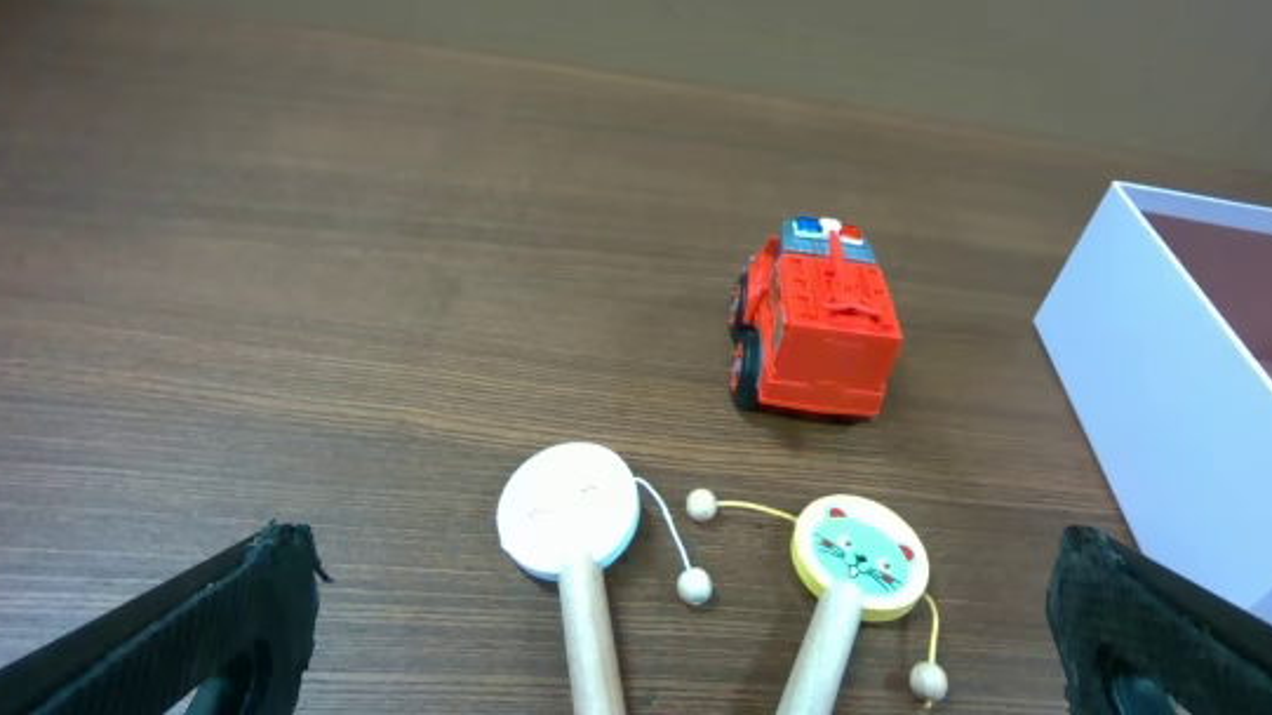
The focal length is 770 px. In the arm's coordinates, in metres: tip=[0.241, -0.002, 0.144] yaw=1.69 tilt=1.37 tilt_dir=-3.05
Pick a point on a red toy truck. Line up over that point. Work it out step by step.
Red toy truck: at (821, 318)
Where the gripper would land: below the picture
Offset right in the picture ≈ 0.066 m
Offset up in the picture ≈ 0.169 m
Picture right, in the arm's axes = (cos(yaw), sin(yaw)) = (cos(1.69), sin(1.69)) = (-0.119, 0.993)
Picture up, in the arm's axes = (-sin(yaw), cos(yaw)) = (-0.993, -0.119)
Move = offset right · picture right + offset up · picture up = 0.066 · (-0.119, 0.993) + 0.169 · (-0.993, -0.119) = (-0.176, 0.045) m
Target = tip + move = (0.241, -0.002) + (-0.176, 0.045) = (0.065, 0.043) m
Distance to move = √((-0.176)² + 0.045²) = 0.182 m
Lined up to begin with (within 0.02 m)? 0.182 ≥ 0.02, so no
